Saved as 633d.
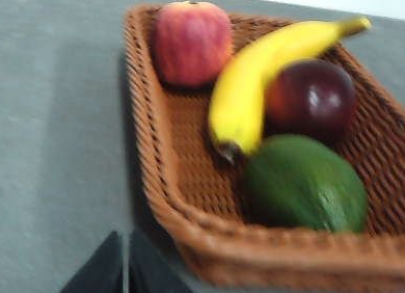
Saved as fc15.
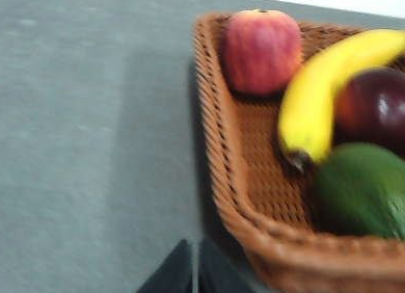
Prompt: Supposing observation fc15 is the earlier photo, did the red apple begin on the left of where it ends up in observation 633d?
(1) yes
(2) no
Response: (2)

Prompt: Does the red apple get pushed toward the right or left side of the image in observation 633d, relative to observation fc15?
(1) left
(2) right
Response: (1)

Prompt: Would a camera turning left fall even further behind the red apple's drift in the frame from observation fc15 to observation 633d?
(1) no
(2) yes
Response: (1)

